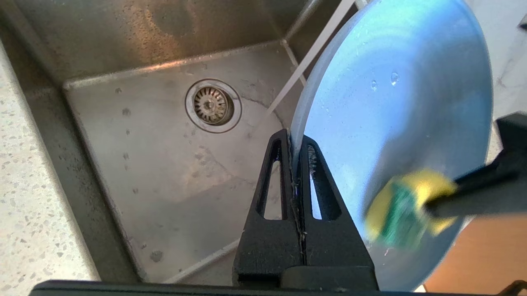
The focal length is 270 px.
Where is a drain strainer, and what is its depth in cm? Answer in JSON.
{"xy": [213, 105], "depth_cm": 54.7}
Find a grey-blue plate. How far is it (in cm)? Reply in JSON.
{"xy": [394, 111], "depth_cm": 20.3}
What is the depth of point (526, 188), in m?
0.16
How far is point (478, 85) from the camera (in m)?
0.21
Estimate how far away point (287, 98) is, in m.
0.62
